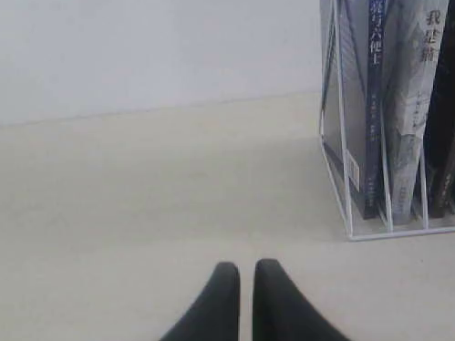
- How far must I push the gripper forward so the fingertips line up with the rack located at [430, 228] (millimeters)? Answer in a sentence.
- Projected onto the approach axis, the distance from the fingertips to the rack located at [430, 228] comes to 260 mm.
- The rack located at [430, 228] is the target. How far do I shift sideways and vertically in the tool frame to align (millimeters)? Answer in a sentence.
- The alignment correction needed for the rack located at [430, 228] in the gripper's own frame is 160 mm to the right and 95 mm down.
